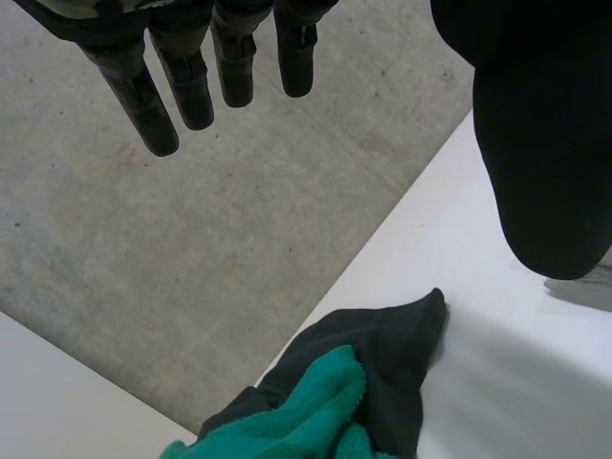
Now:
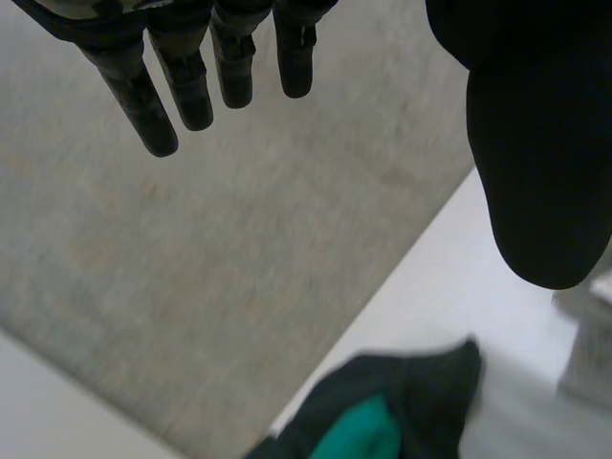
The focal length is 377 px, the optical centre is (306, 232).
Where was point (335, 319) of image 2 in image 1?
[314, 283]
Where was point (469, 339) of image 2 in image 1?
[436, 287]
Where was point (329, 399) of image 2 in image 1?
[303, 351]
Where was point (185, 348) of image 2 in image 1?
[168, 312]
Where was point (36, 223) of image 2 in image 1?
[11, 189]
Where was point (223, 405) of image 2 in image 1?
[206, 367]
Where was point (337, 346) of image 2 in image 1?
[316, 309]
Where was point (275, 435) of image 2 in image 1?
[255, 384]
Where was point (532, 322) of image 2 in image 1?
[493, 273]
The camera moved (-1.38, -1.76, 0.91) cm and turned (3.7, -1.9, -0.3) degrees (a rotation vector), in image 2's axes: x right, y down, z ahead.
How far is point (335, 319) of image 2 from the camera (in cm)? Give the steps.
Match in image 1: (314, 283)
Lens distortion: small
Without the rotation = (314, 283) rotated by (-3.7, 1.9, 0.3) degrees = (326, 308)
Disparity in y = 308 - 319 = -11 px
Pixels from centre = 308 - 232 = 76 px
Depth = (focal length * move down - pixels from centre * move ahead) / disparity = (377 * (-1.76) - 76 * 0.91) / (-11) = (-663.52 - 69.16) / (-11) = -732.68 / (-11) = 66.6 cm
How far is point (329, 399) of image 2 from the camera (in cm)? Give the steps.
Match in image 1: (303, 351)
Lens distortion: small
Without the rotation = (303, 351) rotated by (-3.7, 1.9, 0.3) degrees = (315, 378)
Disparity in y = 378 - 399 = -21 px
Pixels from centre = 378 - 232 = 146 px
Depth = (focal length * move down - pixels from centre * move ahead) / disparity = (377 * (-1.76) - 146 * 0.91) / (-21) = (-663.52 - 132.86) / (-21) = -796.38 / (-21) = 37.9 cm
